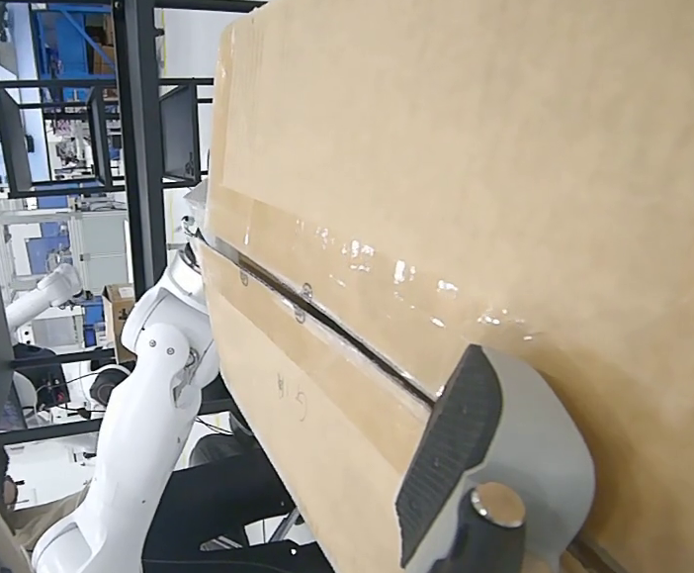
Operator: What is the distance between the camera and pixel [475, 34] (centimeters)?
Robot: 11.8
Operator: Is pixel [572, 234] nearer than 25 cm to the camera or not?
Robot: yes
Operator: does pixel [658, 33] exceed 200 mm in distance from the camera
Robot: no
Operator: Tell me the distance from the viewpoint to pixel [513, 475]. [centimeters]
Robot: 8.1
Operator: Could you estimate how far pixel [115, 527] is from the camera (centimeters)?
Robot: 42.9
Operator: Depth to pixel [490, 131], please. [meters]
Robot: 0.116
